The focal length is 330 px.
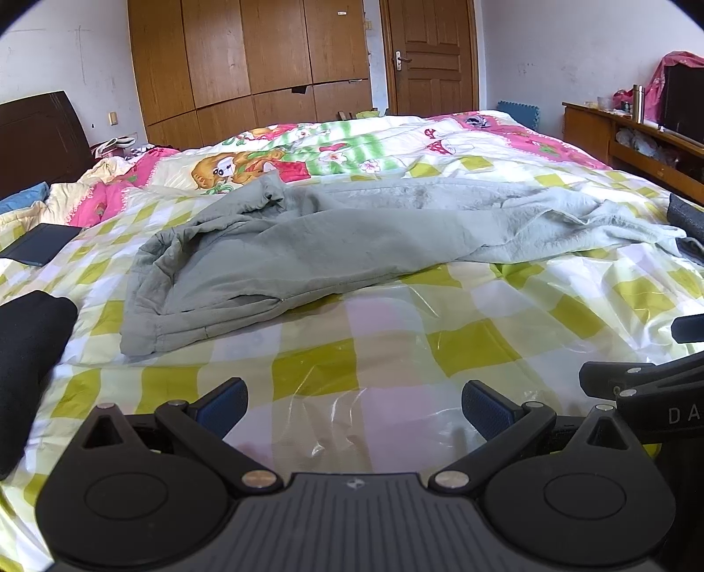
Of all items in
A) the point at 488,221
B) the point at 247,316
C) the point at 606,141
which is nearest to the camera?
the point at 247,316

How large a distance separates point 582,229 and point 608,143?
1271 mm

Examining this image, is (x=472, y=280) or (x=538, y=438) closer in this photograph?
(x=538, y=438)

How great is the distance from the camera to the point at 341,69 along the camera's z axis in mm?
1815

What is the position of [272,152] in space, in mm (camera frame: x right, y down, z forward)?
(-203, -376, 733)

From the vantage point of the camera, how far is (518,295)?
267mm

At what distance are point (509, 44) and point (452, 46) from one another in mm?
540

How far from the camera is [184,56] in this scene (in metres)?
1.51

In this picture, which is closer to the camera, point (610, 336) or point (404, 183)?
point (610, 336)

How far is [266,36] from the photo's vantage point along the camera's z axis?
5.139 feet

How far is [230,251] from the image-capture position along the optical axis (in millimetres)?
346

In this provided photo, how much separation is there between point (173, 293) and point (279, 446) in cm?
22.7

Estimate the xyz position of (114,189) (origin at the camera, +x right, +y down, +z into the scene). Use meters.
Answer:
(-0.661, -0.318, 0.682)

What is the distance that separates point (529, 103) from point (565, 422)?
2.79m

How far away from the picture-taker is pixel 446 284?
0.955ft

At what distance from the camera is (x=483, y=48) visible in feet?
7.12

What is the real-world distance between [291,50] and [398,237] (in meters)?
2.16

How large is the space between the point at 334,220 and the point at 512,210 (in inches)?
8.51

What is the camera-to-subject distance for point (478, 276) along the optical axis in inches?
11.93

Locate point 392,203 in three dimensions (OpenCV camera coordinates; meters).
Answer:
(0.052, -0.139, 0.430)

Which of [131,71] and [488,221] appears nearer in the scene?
[488,221]

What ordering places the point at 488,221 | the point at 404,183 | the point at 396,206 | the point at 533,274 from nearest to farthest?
the point at 533,274, the point at 488,221, the point at 396,206, the point at 404,183

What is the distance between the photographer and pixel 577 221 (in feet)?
1.04
